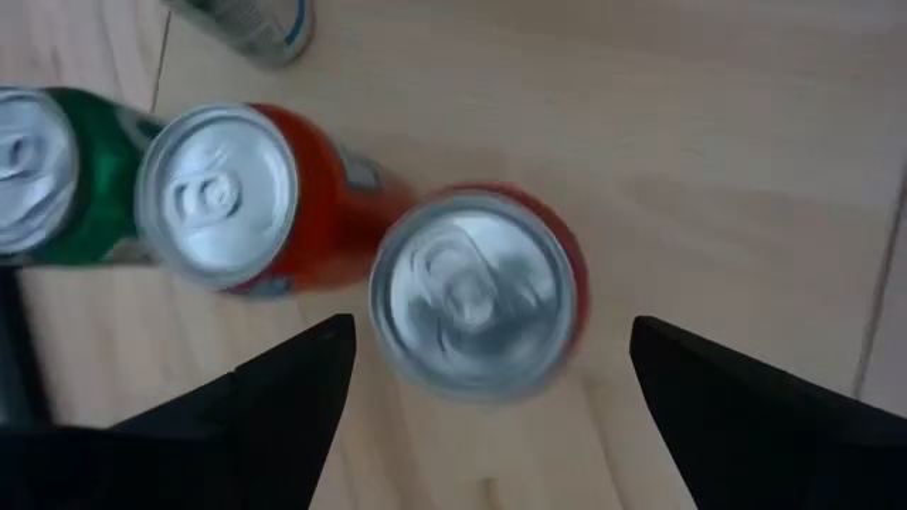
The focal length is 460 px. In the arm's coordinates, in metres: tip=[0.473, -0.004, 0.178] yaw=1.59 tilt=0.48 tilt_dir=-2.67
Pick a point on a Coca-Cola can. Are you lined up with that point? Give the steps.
Coca-Cola can: pixel (475, 295)
Where the gripper would land: (503, 336)
Offset right in the picture ~ -0.007 m
Offset up in the picture ~ 0.010 m
Picture right, in the arm's axes = (cos(yaw), sin(yaw)) = (cos(1.59), sin(1.59)) = (-0.019, 1.000)
Picture up, in the arm's axes = (-sin(yaw), cos(yaw)) = (-1.000, -0.019)
Move = offset right * picture right + offset up * picture up = -0.007 * (-0.019, 1.000) + 0.010 * (-1.000, -0.019) = (-0.010, -0.007) m
New position = tip + move = (0.473, -0.004) + (-0.010, -0.007) = (0.463, -0.011) m
Distance to move = sqrt((-0.010)**2 + (-0.007)**2) = 0.012 m
Lined up (within 0.02 m)? 0.012 < 0.02, so yes
